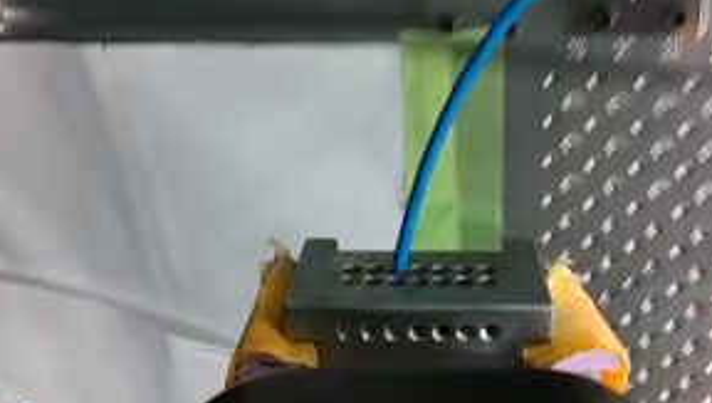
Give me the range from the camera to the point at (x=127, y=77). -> The point at (x=127, y=77) sits about 45.0 centimetres away.
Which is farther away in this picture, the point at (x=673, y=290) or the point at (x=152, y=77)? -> The point at (x=152, y=77) lies farther out.
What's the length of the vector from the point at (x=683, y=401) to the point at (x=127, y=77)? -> About 35.5 centimetres apart.
